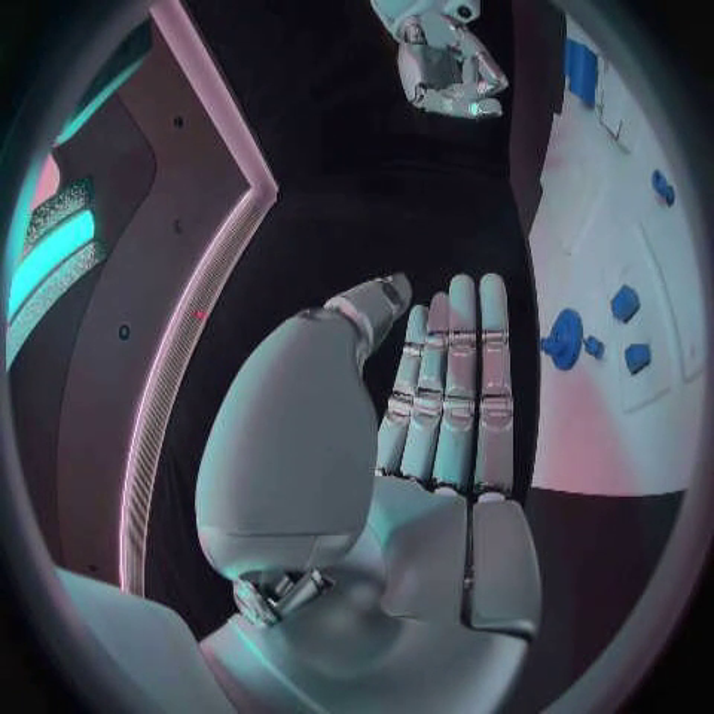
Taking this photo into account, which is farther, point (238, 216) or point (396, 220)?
point (238, 216)

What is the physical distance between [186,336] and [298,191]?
1.189 metres

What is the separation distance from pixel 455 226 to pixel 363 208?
1.551 feet

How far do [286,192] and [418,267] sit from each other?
4.016 ft

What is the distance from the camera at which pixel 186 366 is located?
118.9 cm

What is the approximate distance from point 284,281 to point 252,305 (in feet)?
0.802

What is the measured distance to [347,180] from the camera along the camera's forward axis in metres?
1.053

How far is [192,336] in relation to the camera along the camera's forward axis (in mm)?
1184

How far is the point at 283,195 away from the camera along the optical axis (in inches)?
51.52

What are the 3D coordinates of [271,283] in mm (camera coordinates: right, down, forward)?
(-487, -320, 1031)

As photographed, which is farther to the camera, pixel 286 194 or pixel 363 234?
pixel 286 194

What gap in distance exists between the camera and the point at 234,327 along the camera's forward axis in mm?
1060

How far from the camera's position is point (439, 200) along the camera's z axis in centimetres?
76.6

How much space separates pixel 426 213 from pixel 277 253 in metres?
0.851

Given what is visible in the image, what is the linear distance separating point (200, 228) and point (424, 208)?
4.927ft

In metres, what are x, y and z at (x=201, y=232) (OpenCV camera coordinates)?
(-1.152, -0.718, 1.097)

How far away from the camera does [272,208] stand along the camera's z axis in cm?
130.0

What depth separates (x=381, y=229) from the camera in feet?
2.780

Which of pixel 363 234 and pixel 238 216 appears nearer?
pixel 363 234

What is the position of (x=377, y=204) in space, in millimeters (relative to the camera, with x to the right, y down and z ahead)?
(92, -607, 902)

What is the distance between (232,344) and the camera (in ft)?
3.376
